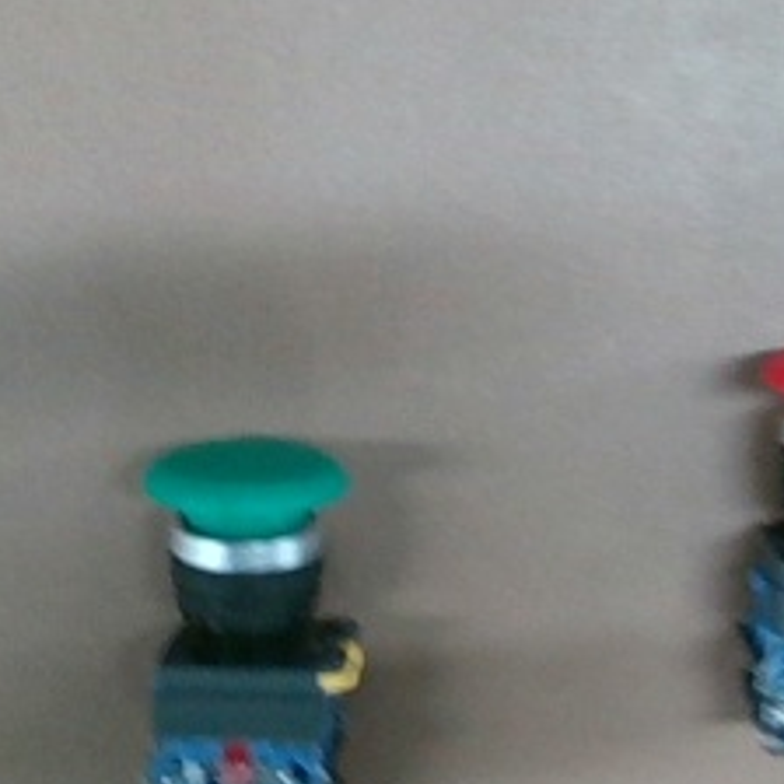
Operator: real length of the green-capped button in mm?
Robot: 37 mm.
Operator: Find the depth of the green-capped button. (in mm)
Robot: 249 mm.
